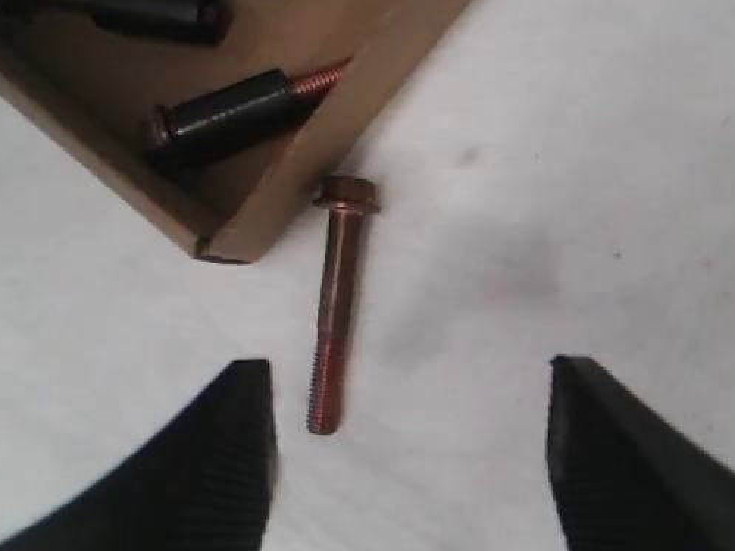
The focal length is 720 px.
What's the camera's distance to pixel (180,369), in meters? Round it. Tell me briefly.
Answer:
The depth of pixel (180,369) is 0.23 m.
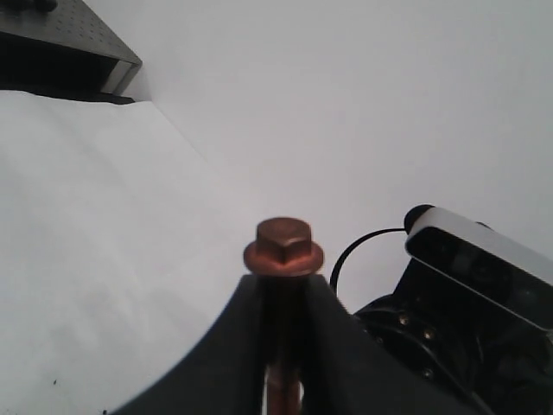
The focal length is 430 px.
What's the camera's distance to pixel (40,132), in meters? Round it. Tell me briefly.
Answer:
The depth of pixel (40,132) is 0.52 m.
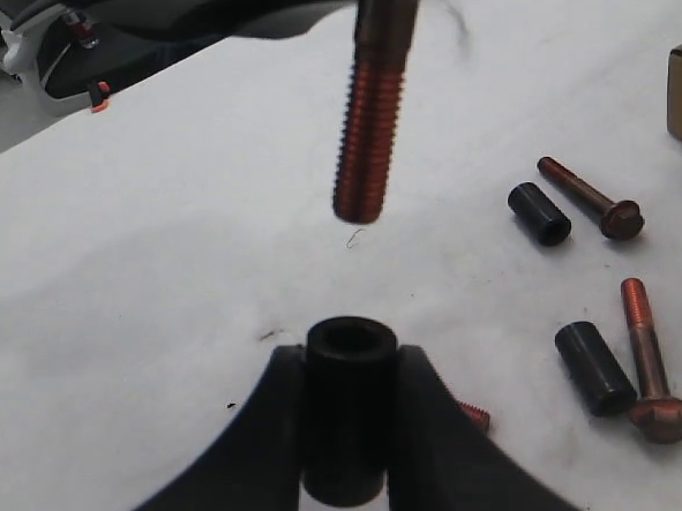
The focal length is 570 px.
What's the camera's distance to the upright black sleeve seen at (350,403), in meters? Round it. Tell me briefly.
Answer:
The depth of the upright black sleeve seen at (350,403) is 0.10 m.
